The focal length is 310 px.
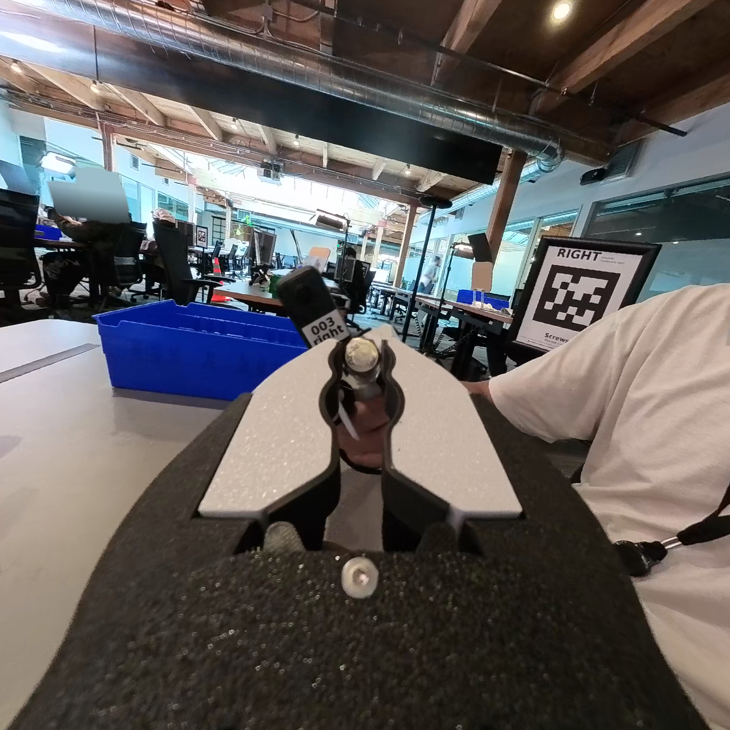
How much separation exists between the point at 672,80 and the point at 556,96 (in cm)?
98.3

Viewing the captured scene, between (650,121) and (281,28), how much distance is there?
12.264 ft

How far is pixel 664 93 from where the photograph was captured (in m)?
3.056

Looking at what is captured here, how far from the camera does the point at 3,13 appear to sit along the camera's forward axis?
3022 millimetres

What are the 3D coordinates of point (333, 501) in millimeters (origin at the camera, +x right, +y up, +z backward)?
(-8, -34, -76)

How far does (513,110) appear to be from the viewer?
11.296 ft

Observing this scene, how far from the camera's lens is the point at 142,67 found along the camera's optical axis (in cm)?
326.7

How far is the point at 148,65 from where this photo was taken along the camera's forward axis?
3.261 metres

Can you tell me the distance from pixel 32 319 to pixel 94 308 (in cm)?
79.9

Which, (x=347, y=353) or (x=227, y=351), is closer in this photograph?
(x=347, y=353)

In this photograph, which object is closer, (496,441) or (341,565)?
(341,565)

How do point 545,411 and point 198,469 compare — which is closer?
point 198,469

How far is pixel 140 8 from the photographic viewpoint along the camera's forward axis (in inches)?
106.37

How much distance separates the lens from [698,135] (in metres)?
2.892

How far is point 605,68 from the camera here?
8.654 ft

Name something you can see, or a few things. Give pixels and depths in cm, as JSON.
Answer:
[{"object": "grey desk", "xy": [59, 454], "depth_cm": 29.7}, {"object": "framed marker sign", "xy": [580, 292], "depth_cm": 76.9}, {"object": "bolt", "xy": [360, 355], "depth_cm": 12.8}, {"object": "white sleeve", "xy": [616, 375], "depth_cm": 39.4}, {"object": "blue bin", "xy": [189, 351], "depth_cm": 42.3}]

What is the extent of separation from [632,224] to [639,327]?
14.737ft

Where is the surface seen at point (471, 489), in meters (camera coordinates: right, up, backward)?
(0.023, -0.027, -0.067)
